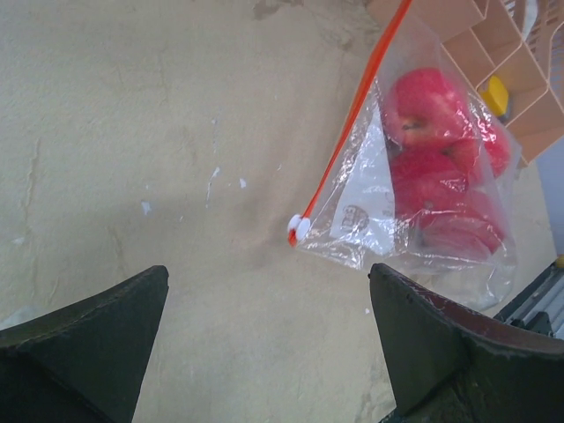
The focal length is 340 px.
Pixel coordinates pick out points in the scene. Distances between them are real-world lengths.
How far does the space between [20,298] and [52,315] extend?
10.7 centimetres

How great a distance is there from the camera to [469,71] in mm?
417

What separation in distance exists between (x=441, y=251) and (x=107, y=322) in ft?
0.781

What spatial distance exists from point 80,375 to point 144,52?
20.3 cm

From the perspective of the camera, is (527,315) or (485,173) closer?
(485,173)

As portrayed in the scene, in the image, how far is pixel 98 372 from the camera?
0.301 ft

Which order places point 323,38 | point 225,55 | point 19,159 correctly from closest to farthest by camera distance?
point 19,159, point 225,55, point 323,38

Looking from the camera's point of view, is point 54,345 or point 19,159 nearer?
point 54,345

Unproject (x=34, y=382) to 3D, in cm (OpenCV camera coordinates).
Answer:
(-5.1, 3.4, 6.9)

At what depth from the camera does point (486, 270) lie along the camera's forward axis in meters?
0.310

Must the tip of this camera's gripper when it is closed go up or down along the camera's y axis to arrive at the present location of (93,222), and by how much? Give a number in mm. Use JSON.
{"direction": "up", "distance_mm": 20}

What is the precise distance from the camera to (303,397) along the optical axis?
0.260 m

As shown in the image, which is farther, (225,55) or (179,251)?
(225,55)

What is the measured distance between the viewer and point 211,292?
22.7 centimetres

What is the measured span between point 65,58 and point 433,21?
0.344 meters

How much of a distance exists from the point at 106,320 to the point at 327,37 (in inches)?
12.57

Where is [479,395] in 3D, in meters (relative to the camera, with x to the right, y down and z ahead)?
(0.039, 0.036, 0.068)

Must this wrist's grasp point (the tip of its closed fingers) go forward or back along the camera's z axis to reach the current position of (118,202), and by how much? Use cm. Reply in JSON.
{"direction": "forward", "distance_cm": 5.2}

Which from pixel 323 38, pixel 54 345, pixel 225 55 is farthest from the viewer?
pixel 323 38

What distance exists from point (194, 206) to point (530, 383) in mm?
203

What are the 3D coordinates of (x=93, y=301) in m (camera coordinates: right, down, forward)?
(-0.056, 0.025, 0.099)

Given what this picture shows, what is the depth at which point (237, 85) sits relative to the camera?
26.0cm

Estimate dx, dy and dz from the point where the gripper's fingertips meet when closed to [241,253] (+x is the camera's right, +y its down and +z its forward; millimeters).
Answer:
(-24, 3, 96)

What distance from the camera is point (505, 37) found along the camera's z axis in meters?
0.399

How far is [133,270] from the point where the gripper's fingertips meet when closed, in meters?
0.098

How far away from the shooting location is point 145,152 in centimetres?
21.3

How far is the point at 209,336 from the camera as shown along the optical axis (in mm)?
223
